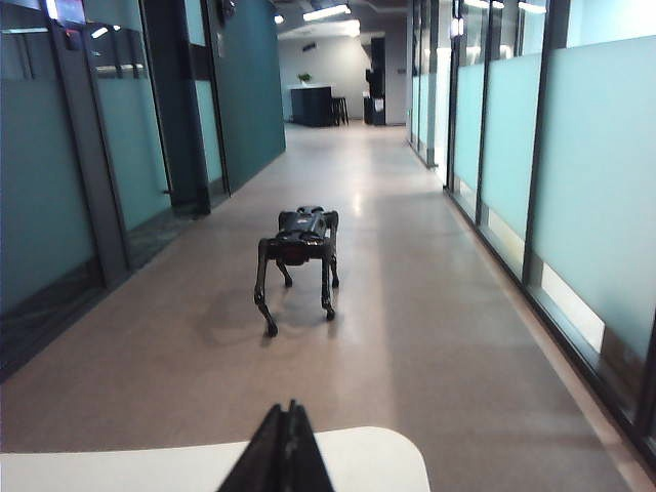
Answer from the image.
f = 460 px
Looking at this photo, what's the depth of the point at (472, 420)?
about 5.2 feet
Looking at this photo, what's the depth of the point at (208, 69)?
about 15.5 feet
Looking at this photo, what's the depth of the point at (83, 151)?
about 8.8 feet
